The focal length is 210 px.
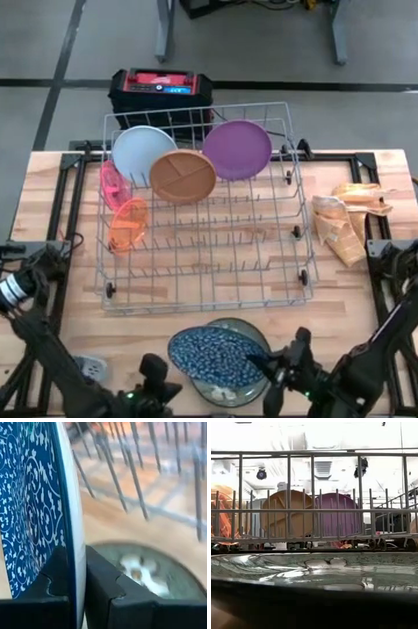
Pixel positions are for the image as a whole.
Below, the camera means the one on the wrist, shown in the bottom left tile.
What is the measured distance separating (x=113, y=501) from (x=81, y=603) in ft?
1.133

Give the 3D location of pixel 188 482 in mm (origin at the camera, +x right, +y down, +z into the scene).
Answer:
(139, -72, 387)

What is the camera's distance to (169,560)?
269 mm

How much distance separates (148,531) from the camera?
0.339 meters

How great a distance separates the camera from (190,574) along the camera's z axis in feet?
0.817

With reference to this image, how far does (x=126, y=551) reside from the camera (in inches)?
11.74

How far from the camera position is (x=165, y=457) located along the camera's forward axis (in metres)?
0.453

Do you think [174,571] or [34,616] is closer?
[34,616]

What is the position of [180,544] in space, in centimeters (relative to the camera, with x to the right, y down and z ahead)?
(10.0, 2.5, 30.9)

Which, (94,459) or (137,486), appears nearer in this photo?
(137,486)

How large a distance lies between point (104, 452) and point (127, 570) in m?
0.361

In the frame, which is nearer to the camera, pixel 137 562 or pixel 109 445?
pixel 137 562

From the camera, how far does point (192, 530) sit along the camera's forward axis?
12.57 inches

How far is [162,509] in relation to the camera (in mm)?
362

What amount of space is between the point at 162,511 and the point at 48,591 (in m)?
0.319

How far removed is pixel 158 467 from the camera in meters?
0.439

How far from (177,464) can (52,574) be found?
0.407 metres
